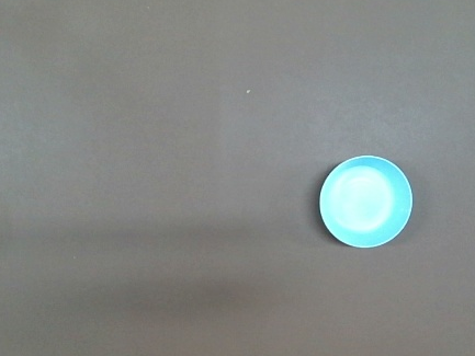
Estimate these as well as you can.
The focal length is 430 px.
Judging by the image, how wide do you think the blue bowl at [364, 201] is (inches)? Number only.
4.9
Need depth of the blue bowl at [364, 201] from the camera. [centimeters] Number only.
58.7
